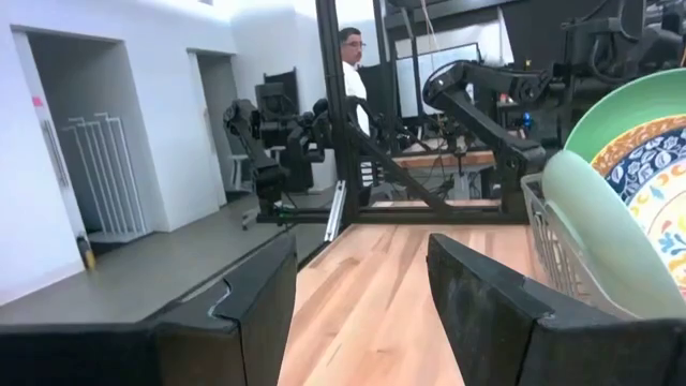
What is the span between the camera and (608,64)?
53.4 centimetres

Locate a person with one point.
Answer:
(352, 74)

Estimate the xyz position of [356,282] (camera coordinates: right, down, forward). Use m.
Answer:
(0.024, 0.145, 0.556)

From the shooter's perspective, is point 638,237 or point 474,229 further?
point 474,229

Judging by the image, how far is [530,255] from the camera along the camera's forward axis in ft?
1.851

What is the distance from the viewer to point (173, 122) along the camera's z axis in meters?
3.882

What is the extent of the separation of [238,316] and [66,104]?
180.79 inches

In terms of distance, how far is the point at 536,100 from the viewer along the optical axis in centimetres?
59.9

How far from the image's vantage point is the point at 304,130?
0.850 m

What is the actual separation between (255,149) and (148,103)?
3.350 meters

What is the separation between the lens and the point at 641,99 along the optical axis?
424 millimetres

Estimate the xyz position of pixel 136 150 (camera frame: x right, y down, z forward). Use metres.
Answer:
(-2.147, -0.422, 3.654)

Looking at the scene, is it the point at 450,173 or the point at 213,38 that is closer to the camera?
the point at 450,173

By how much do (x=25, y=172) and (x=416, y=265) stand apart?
3590 mm

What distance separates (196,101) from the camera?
4165mm

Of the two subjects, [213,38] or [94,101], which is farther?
[213,38]

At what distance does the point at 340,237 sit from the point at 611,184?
0.504 metres

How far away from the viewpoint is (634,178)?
362 mm
